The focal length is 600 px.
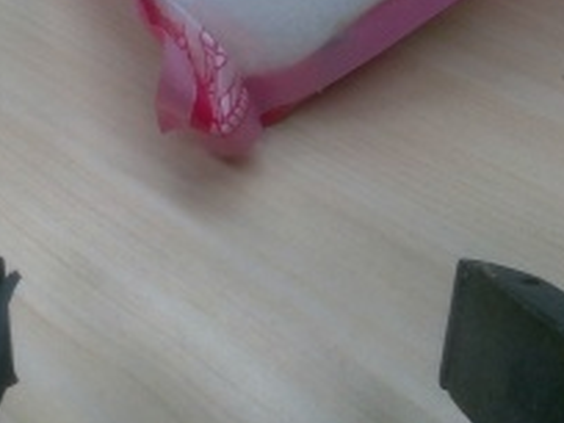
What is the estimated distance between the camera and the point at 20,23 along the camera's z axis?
17.9 centimetres

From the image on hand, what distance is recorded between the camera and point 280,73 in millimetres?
144

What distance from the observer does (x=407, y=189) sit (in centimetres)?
15.6

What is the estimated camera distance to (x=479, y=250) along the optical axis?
0.486ft

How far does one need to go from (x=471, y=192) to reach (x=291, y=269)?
49 millimetres

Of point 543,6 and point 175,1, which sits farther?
point 543,6

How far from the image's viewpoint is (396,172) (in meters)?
0.159

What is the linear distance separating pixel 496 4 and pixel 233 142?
0.101m

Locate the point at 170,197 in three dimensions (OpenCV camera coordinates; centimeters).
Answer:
(-2.8, -0.4, 14.9)

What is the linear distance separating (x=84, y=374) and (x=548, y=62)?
0.150 metres

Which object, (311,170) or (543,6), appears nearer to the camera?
(311,170)

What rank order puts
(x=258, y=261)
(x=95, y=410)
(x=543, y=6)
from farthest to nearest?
(x=543, y=6)
(x=258, y=261)
(x=95, y=410)

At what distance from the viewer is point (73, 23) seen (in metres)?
0.180

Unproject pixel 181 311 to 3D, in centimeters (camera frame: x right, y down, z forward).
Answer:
(-2.3, 2.2, 13.3)

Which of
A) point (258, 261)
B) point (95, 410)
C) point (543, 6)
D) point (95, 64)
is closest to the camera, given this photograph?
point (95, 410)

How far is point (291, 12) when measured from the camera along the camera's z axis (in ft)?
0.449

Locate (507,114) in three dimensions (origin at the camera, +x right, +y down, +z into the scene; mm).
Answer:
(57, -25, 172)

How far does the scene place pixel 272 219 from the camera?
14.8 centimetres

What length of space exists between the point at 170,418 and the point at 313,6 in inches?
3.68

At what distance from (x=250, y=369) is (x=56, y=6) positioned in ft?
0.428

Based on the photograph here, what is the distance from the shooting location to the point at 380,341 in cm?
13.3

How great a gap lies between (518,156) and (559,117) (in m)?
0.018

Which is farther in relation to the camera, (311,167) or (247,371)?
(311,167)
